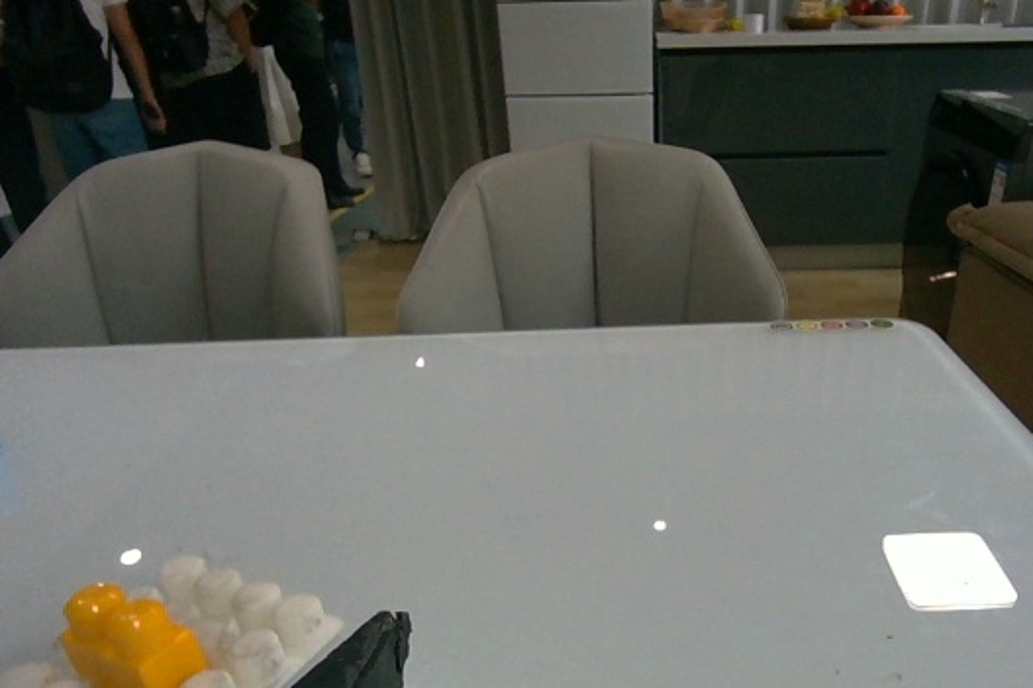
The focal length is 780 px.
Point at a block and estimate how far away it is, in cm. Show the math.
Pixel: (132, 645)
Opposite edges: (91, 687), (166, 607)
Apparent size = √((166 − 91)² + (687 − 607)²) = 110 px
True size ≈ 5.5 cm
Depth = focal length × true size ÷ apparent size = 780 × 5.5 ÷ 110 = 39.0 cm
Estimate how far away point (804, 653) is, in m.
0.449
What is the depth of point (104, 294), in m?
1.033
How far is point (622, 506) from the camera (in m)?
0.580
